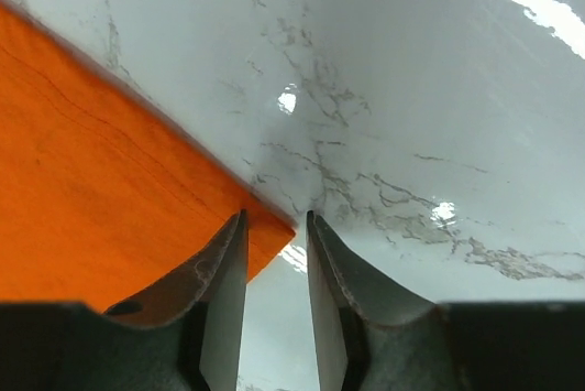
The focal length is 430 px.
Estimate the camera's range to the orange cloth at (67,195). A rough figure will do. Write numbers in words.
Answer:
eighteen centimetres
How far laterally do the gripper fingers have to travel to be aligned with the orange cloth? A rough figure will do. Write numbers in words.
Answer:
left: nine centimetres
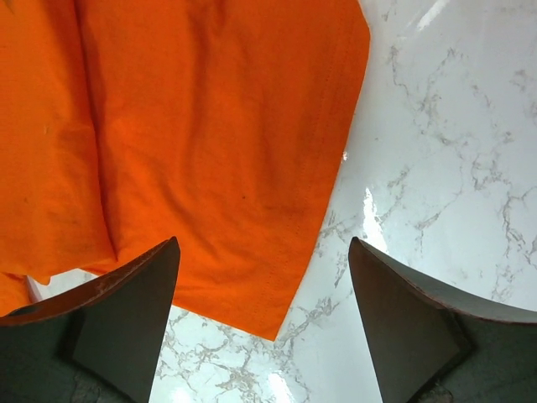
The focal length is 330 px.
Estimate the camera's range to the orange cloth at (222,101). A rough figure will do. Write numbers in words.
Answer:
twenty-one centimetres
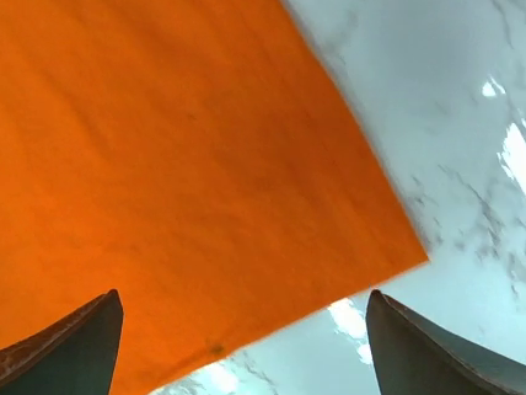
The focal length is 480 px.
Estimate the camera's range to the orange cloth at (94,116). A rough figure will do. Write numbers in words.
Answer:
twenty-one centimetres
